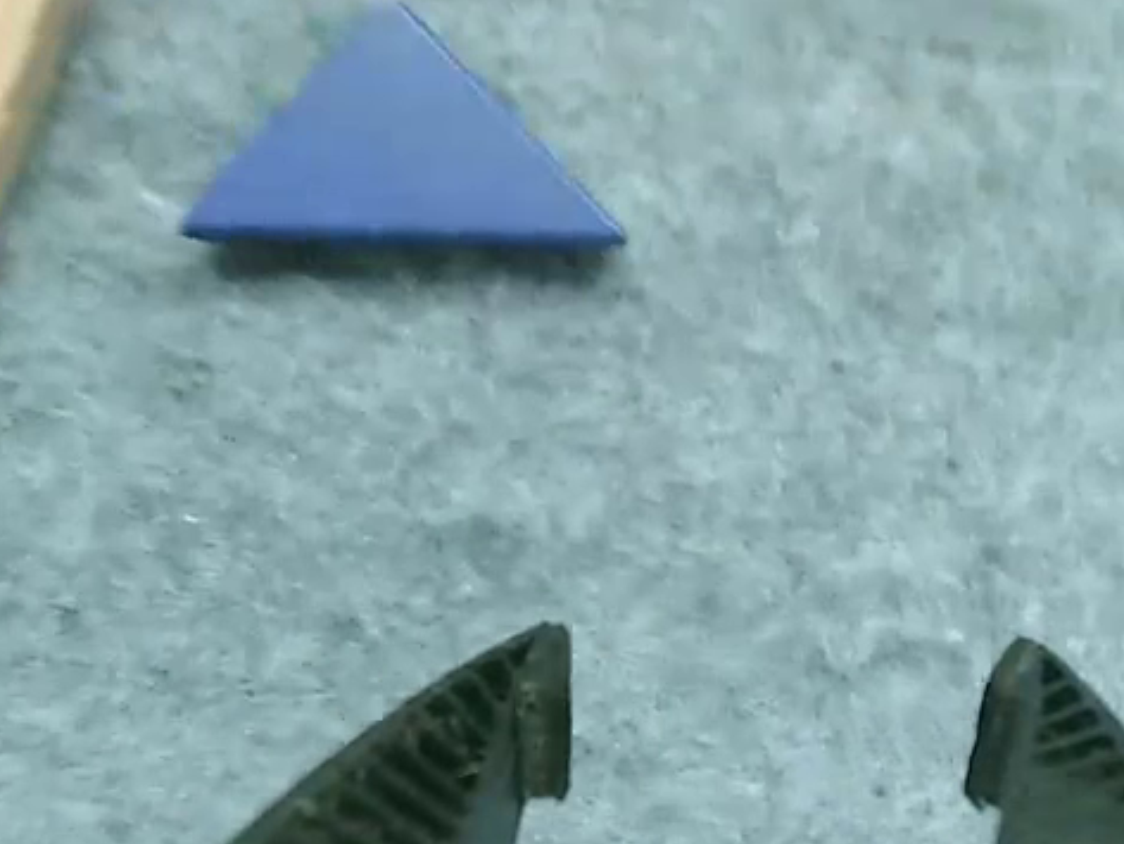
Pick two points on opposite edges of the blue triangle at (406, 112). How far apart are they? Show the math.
Real size ≈ 3.5 cm
Edges: (403, 244), (409, 11)
Size in pixels = √((409 - 403)² + (244 - 11)²) = 233 px
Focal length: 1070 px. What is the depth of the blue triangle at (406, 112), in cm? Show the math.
Distance = focal length × real size / size in pixels = 1070 × 3.5 / 233 = 16.1 cm
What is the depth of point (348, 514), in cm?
16.7
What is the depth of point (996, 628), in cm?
17.6
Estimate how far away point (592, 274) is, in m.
0.17
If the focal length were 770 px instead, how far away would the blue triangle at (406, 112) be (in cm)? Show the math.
Distance = focal length × real size / size in pixels = 770 × 3.5 / 233 = 11.6 cm
